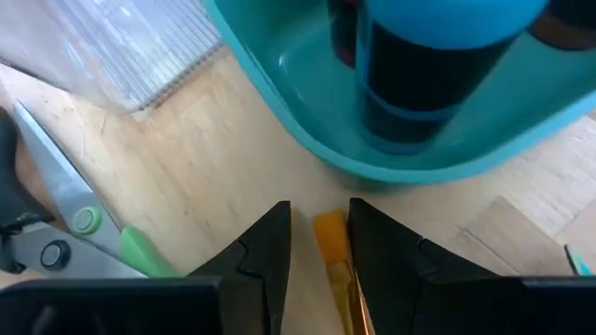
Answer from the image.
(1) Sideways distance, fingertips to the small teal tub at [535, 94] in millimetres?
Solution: 66mm to the right
